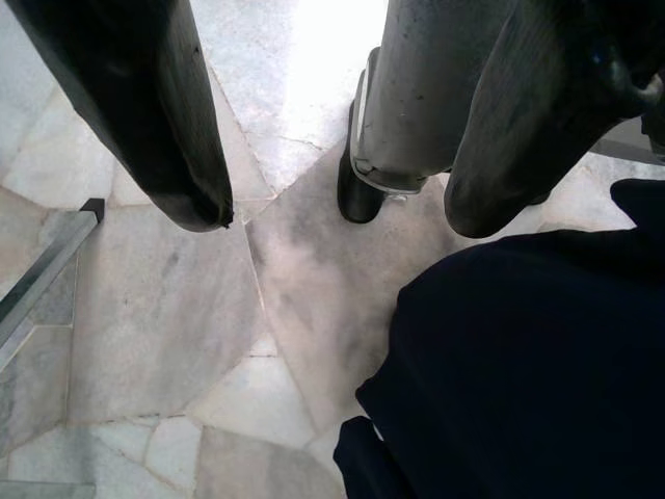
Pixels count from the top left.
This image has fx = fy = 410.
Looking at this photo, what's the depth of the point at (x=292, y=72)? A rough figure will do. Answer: Looks like 0.61 meters.
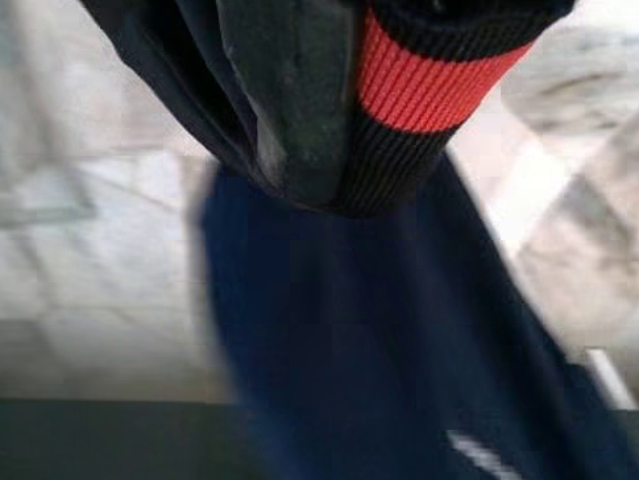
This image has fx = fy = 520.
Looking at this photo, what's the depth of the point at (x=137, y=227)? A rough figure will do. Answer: Looks like 0.87 meters.
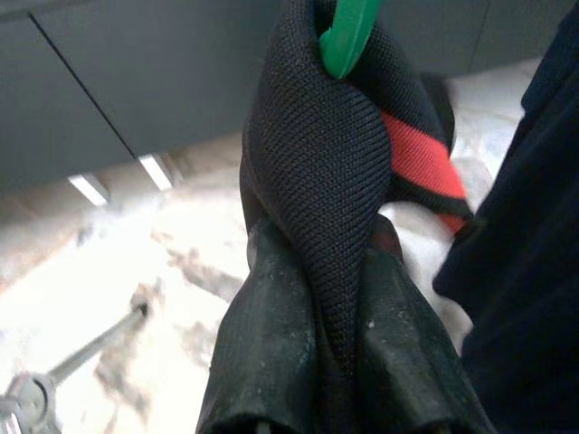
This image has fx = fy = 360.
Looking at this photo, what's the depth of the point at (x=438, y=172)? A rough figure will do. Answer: Looks like 0.08 meters.
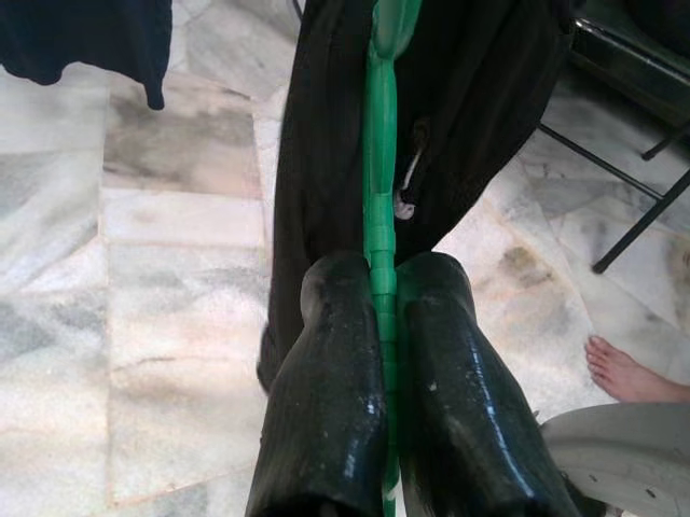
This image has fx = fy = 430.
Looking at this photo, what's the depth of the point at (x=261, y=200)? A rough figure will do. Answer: Looks like 0.87 meters.
